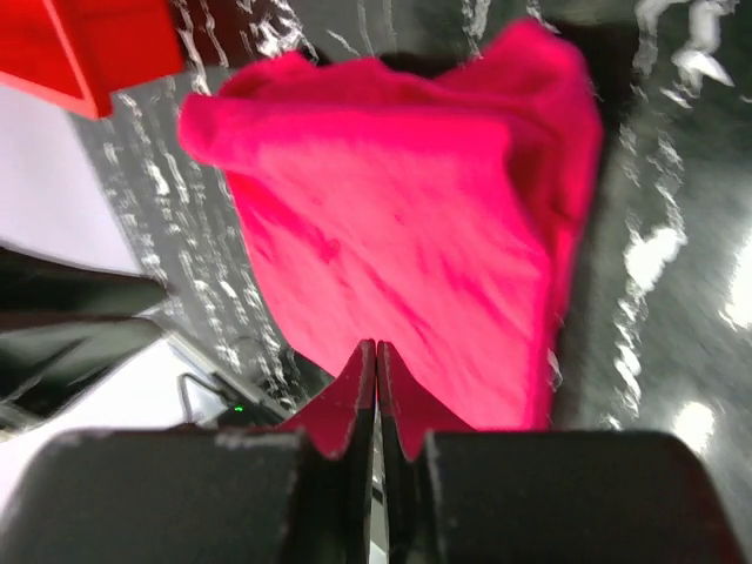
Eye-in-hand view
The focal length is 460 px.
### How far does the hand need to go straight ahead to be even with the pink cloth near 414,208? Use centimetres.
8.7 centimetres

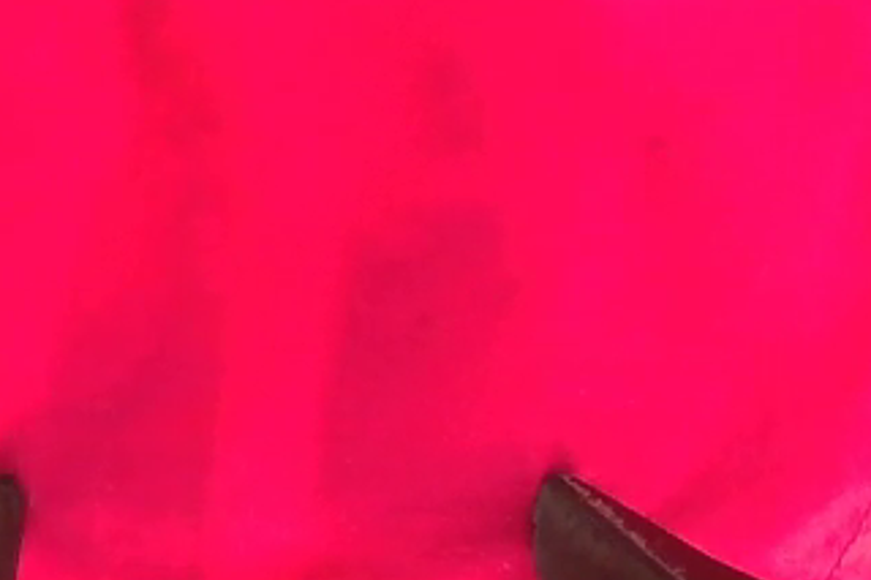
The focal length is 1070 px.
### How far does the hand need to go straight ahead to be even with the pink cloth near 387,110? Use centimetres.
2.9 centimetres

